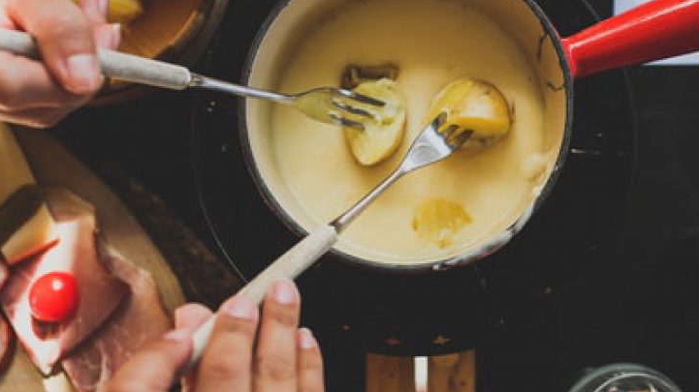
Between the ham slice located at [88, 279] and the fondue pot located at [571, 138], the distance is 32 cm.
To grasp the ham slice located at [88, 279], the gripper must open about 7 cm.
From where the picture was taken, the fondue pot located at [571, 138] is about 65 cm away.
